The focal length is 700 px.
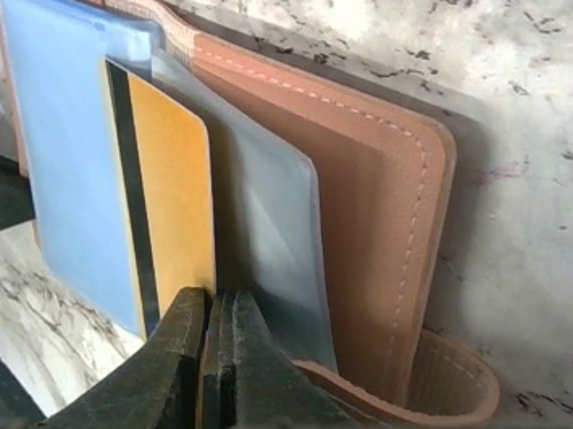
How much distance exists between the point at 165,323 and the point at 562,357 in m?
0.063

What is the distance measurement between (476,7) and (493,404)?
0.204ft

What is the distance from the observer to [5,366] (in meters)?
0.382

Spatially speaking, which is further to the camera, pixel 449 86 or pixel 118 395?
pixel 449 86

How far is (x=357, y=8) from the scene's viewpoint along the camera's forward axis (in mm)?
115

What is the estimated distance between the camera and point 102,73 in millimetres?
163

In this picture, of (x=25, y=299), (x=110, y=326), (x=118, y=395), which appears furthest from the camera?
(x=25, y=299)

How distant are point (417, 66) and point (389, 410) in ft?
0.183

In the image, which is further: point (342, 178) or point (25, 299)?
point (25, 299)

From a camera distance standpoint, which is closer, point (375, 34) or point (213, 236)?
point (375, 34)

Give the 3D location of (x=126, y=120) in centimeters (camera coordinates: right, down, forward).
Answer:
(-3.7, -2.2, 16.2)

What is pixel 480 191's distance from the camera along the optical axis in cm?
10.9

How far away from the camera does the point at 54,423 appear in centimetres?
7.5

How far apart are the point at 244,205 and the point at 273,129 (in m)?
0.018

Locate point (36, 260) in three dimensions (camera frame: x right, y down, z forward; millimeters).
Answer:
(-101, 19, 277)

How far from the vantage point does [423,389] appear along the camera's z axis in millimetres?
128

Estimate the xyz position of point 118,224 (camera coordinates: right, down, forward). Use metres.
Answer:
(-0.044, 0.003, 0.183)

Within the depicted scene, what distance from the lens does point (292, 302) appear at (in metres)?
0.137

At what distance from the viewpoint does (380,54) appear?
114 mm

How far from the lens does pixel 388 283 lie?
122 millimetres

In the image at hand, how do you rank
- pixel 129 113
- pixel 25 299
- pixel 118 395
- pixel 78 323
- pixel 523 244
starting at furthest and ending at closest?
pixel 25 299
pixel 78 323
pixel 129 113
pixel 523 244
pixel 118 395

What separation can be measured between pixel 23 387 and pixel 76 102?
236 mm
